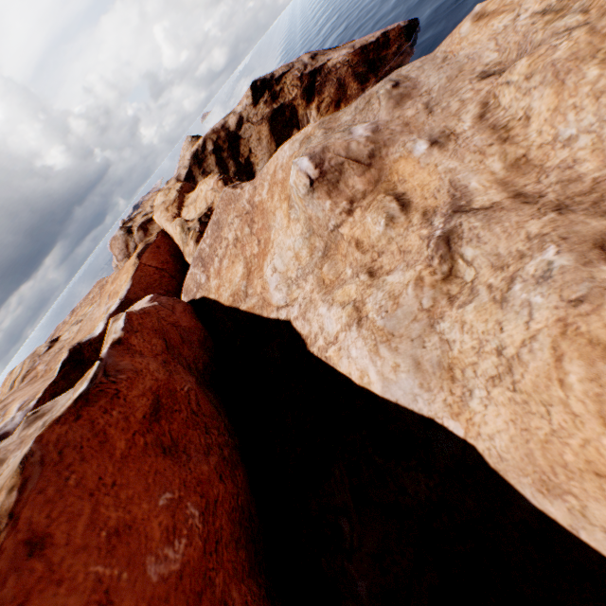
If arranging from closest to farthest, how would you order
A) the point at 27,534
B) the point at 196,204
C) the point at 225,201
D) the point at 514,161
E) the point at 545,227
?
1. the point at 27,534
2. the point at 545,227
3. the point at 514,161
4. the point at 225,201
5. the point at 196,204

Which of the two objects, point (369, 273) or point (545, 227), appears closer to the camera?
point (545, 227)

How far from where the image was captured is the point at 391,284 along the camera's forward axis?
37.0 feet

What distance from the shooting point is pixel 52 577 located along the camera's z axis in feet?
17.6

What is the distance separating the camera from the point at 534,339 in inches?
278

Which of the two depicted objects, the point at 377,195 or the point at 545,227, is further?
the point at 377,195

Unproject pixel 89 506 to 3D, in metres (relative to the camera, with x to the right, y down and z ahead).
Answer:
(-4.63, 4.40, 6.57)

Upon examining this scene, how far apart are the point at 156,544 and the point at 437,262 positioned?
36.2 feet

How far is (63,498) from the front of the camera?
21.0 ft

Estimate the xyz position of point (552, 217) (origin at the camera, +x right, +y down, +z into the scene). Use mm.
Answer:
(6665, -2289, 8094)

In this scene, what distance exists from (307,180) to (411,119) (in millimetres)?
5033

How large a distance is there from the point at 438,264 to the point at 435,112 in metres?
6.99

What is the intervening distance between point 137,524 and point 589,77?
54.4 ft

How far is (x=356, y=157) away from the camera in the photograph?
13.4 m

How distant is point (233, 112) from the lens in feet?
137

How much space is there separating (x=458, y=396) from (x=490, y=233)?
4881 mm

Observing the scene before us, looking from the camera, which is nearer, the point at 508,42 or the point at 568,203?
the point at 568,203

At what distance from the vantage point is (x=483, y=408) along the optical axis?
7.98 m

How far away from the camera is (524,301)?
7504 millimetres

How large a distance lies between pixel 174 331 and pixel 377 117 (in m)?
15.7

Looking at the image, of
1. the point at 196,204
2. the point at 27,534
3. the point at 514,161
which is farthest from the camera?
the point at 196,204

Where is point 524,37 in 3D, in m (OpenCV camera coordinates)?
(7.87, -9.46, 10.79)

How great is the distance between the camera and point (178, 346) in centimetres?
1739
